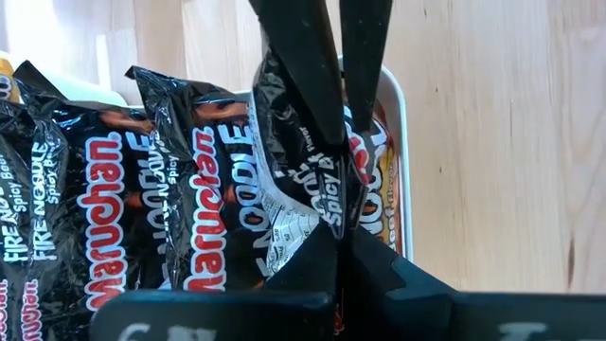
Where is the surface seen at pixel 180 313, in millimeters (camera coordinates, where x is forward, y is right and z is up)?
(36, -15, -16)

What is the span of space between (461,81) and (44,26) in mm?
368

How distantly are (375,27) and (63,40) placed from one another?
1.100ft

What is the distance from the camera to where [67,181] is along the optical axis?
0.130 m

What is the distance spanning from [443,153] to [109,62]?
28.2 cm

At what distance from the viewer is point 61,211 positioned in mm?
130

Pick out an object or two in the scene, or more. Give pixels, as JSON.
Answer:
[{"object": "black Maruchan packet", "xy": [303, 205]}]

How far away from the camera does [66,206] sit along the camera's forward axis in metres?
0.130

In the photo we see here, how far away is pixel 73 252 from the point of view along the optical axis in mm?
130

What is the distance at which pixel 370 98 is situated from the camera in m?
0.080

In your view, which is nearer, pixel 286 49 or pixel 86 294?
pixel 286 49

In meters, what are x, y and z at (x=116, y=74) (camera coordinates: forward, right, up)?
(0.264, -0.164, 0.086)

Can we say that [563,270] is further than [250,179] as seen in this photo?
Yes

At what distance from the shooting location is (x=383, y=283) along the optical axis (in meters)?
0.061

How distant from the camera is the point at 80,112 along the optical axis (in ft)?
0.442

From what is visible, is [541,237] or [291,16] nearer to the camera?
[291,16]

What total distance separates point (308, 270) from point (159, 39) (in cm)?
25.4

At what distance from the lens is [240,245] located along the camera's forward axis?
4.93 inches
